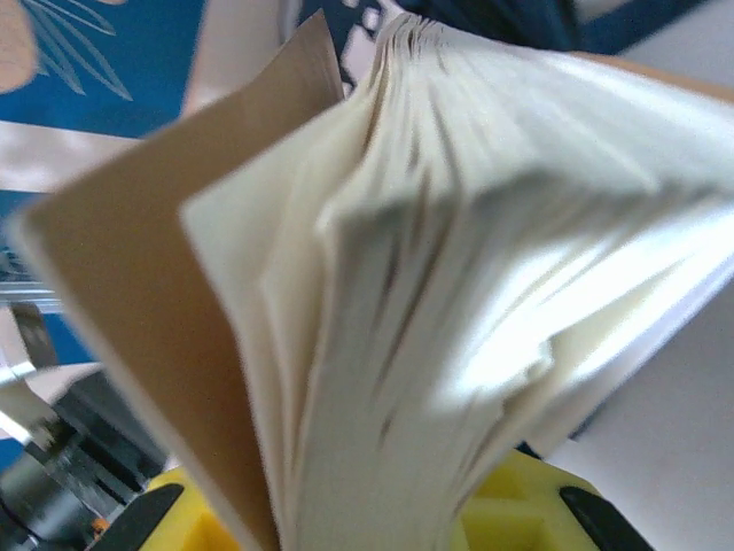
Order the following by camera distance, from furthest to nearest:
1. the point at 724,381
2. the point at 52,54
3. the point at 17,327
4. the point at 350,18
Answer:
the point at 52,54 > the point at 350,18 > the point at 17,327 > the point at 724,381

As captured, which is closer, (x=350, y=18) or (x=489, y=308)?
(x=489, y=308)

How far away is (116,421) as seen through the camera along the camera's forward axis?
8.26 inches

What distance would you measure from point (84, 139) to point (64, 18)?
15.6 cm

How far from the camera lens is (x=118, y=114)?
0.525 meters

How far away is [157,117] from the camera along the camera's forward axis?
1.784 feet

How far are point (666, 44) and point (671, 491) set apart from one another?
0.209 meters

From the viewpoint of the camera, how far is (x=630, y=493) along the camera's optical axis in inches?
8.83

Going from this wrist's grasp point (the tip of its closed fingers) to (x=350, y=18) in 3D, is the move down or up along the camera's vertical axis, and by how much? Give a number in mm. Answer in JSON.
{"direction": "up", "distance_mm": 230}

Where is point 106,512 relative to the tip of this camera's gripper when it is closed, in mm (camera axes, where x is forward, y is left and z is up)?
(137, 135, -89)

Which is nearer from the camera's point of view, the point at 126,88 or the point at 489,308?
the point at 489,308

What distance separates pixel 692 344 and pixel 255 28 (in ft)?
1.576

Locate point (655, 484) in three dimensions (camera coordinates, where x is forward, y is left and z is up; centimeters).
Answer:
(21.5, -14.0, -10.1)

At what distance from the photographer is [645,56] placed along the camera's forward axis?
0.215m

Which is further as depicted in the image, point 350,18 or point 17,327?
point 350,18

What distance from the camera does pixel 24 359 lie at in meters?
0.237

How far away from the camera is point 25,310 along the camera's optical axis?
0.258m

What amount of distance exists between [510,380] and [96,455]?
0.230m

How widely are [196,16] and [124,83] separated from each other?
11.6cm

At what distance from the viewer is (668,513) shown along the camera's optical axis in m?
0.210

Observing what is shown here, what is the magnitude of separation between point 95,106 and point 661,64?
545 millimetres

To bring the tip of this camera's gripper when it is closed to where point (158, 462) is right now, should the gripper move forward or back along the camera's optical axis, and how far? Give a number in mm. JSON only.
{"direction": "forward", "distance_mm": 123}

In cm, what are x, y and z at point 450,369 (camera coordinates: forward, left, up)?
(5.8, -1.1, -1.2)

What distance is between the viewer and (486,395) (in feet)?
0.198

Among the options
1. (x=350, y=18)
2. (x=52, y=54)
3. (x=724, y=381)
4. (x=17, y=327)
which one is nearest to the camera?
(x=724, y=381)

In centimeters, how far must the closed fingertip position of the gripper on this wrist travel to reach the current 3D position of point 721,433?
18.4

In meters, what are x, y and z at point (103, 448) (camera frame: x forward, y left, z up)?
(0.216, 0.127, -0.084)
